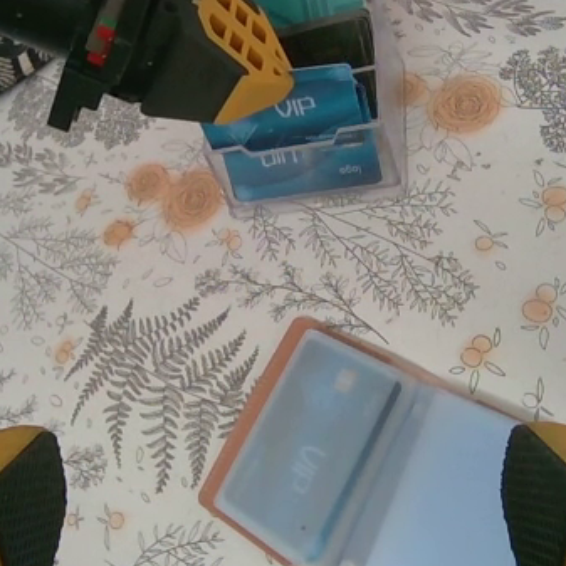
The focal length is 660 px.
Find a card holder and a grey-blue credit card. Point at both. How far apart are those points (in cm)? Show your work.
Card holder: pixel (358, 471), depth ≈ 29.4 cm
Grey-blue credit card: pixel (303, 457), depth ≈ 30.6 cm
Offset across the image ≈ 2.4 cm
Depth offset = 30.6 − 29.4 = 1.2 cm
Distance = √(offset across the image² + depth offset²) = √(2.4² + 1.2²) = 2.7 cm
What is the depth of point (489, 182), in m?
0.35
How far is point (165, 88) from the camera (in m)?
0.30
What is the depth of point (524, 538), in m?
0.09
